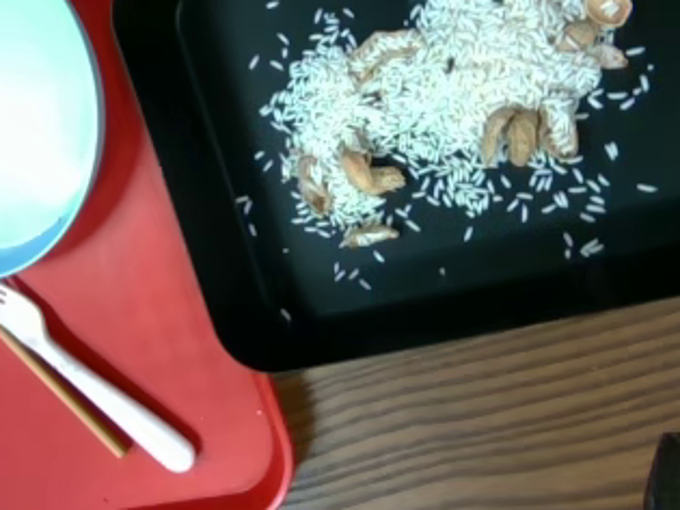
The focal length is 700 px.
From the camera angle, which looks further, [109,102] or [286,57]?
[109,102]

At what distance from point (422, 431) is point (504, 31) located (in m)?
0.187

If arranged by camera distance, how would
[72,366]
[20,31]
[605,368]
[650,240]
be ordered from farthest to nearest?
[72,366]
[20,31]
[605,368]
[650,240]

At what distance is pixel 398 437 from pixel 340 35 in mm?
192

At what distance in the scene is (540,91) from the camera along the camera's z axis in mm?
281

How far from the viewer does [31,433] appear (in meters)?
0.405

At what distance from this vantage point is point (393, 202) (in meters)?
0.313

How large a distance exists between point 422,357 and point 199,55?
0.175 metres

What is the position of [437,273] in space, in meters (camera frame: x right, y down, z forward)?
(0.043, 0.008, 0.318)

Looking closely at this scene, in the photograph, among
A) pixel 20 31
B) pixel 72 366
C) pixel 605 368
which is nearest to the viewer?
pixel 605 368

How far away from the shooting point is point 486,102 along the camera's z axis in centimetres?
28.8

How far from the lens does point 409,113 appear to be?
11.77 inches

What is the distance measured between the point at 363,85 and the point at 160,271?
0.463ft

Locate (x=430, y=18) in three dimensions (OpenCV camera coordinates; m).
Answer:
(0.038, -0.098, 0.287)

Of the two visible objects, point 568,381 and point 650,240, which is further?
point 568,381

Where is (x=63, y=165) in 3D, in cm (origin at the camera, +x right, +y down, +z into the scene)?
(-14.1, -4.6, 34.9)

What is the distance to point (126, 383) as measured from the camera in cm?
37.8

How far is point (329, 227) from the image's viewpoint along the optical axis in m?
0.325

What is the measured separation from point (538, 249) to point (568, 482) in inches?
4.39

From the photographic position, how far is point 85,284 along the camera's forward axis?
0.369 m

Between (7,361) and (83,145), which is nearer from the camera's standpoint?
(83,145)

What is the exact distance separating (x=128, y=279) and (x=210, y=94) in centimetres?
10.8

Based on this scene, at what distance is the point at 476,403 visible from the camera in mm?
332
